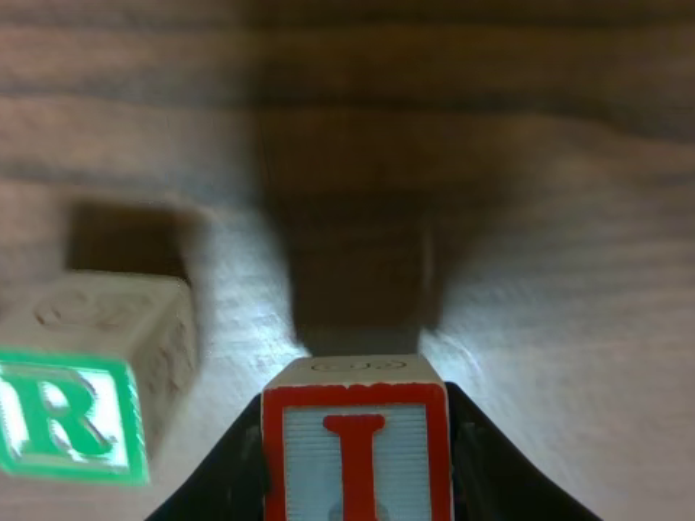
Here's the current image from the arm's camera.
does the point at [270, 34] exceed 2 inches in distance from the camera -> Yes.
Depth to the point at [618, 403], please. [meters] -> About 0.113 meters.
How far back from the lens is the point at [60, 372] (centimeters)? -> About 8.0 centimeters.
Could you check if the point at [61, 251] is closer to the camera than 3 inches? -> No.
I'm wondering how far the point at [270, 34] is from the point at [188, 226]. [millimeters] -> About 42 millimeters.
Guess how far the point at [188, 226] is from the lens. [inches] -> About 4.0 inches.
